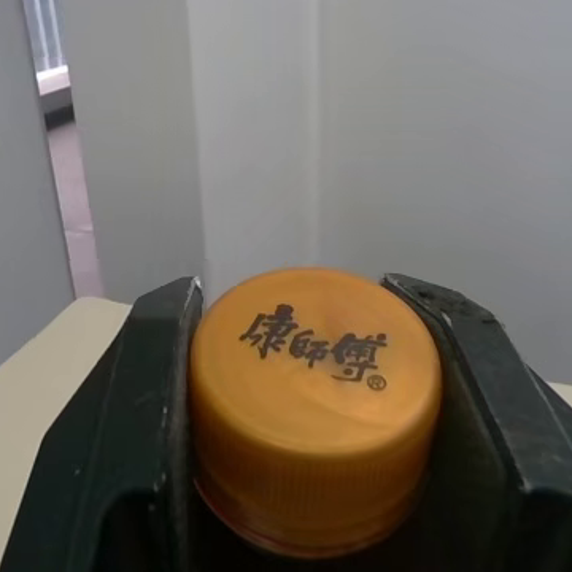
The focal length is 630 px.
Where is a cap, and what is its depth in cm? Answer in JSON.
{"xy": [316, 371], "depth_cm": 6.9}
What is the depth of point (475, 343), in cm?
7.1
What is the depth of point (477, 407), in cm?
6.3
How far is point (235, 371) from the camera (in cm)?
7.0
